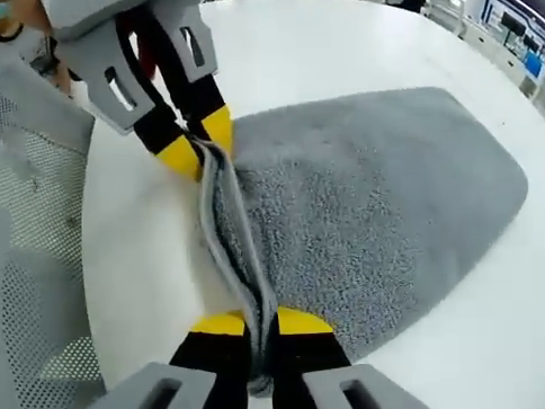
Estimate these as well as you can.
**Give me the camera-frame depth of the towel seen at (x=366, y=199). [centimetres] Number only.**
15.5

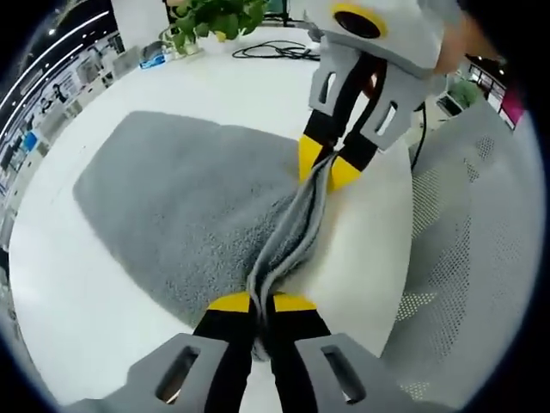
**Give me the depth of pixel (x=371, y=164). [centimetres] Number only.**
18.4

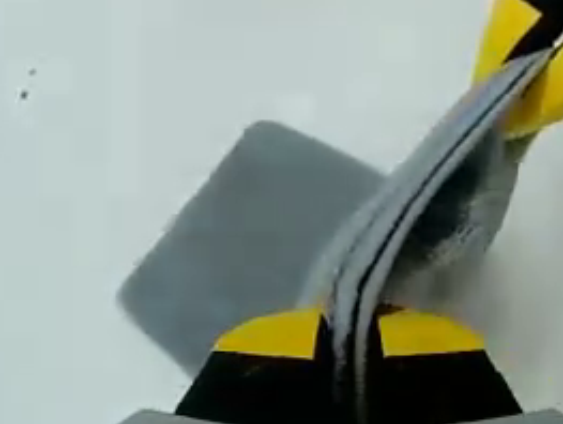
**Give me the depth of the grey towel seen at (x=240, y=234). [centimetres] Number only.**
33.0

